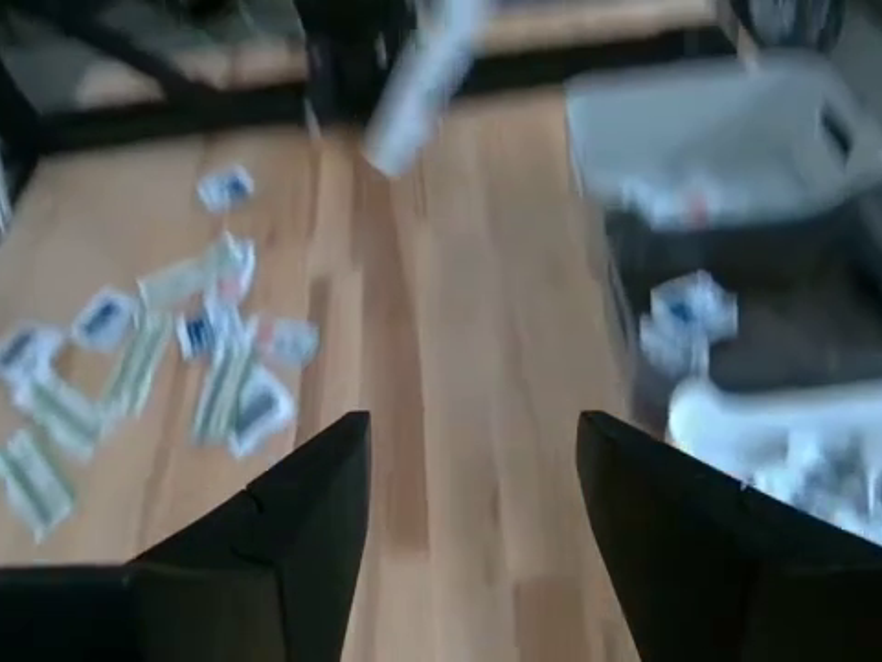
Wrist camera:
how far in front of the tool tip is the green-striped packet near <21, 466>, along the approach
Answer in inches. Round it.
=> 10 in or so.
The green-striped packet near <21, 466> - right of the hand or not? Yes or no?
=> no
